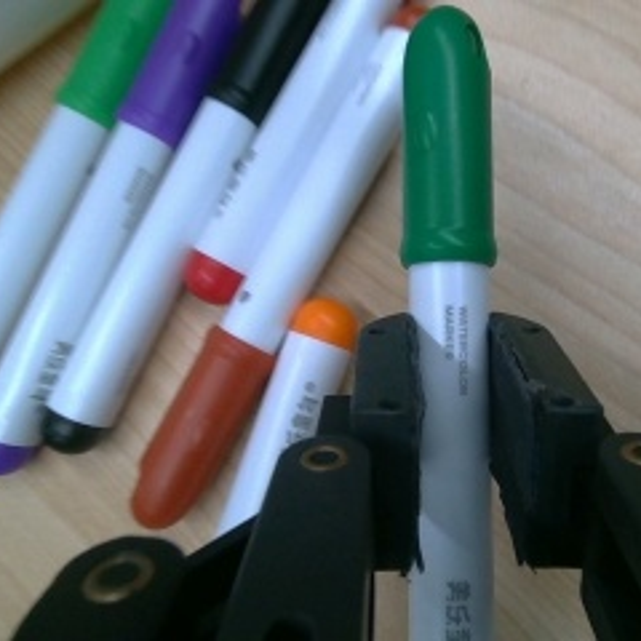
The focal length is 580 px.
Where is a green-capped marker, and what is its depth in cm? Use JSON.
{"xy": [450, 148], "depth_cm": 9.2}
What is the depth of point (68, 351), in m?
0.14
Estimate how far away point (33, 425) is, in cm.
13.5
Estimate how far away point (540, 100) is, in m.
0.14
